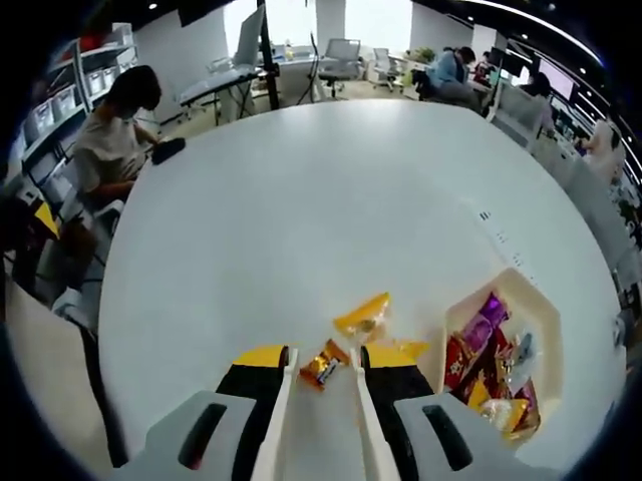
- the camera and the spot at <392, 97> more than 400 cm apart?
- no
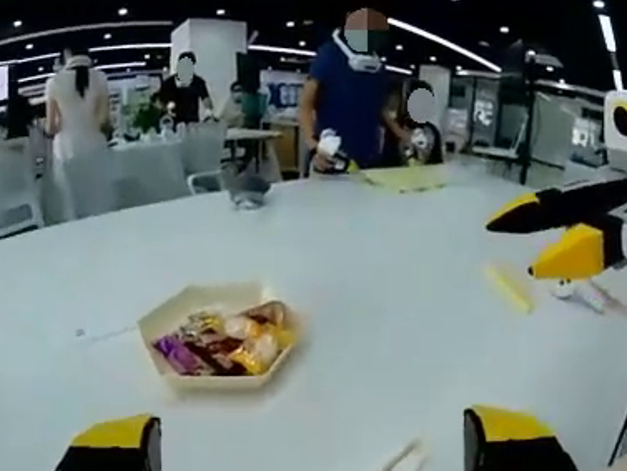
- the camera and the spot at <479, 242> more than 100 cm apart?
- no
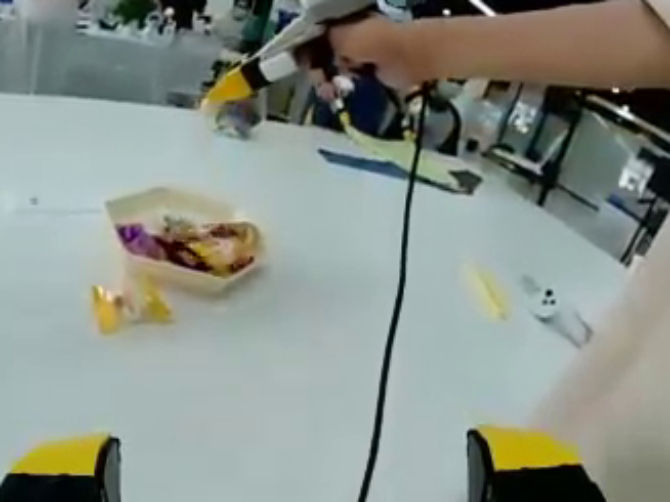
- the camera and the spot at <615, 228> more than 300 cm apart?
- yes
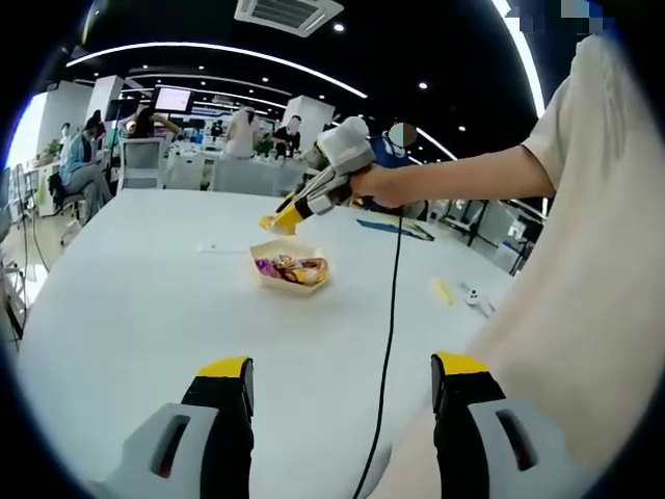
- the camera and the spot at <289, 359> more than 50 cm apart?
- no
